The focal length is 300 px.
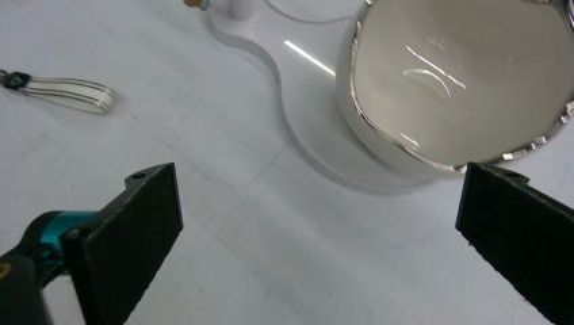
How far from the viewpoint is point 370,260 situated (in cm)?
21.0

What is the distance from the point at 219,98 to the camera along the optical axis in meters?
0.246

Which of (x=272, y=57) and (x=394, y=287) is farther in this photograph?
(x=272, y=57)

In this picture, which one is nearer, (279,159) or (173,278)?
(173,278)

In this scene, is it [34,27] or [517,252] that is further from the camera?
[34,27]

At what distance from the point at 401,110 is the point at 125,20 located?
25.7 cm

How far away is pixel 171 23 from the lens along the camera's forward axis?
27.0 centimetres

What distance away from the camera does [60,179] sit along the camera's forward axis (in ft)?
0.705

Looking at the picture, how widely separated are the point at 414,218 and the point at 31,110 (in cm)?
31.2

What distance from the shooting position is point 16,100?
0.769 ft

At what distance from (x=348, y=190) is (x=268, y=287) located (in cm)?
9.1

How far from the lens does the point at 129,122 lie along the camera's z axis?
234 millimetres

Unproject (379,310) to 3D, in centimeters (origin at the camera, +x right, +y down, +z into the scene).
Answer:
(6.3, 10.1, 19.9)

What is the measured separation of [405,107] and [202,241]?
18.0 cm

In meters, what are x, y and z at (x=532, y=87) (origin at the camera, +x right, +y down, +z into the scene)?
(0.142, -0.043, 0.169)

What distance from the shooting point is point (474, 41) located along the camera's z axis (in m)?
0.187

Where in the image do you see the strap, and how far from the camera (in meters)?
[68,92], 0.218 meters

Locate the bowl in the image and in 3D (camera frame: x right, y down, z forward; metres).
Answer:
(460, 75), at (0.120, -0.060, 0.201)

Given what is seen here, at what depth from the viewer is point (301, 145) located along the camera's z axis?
0.741 ft
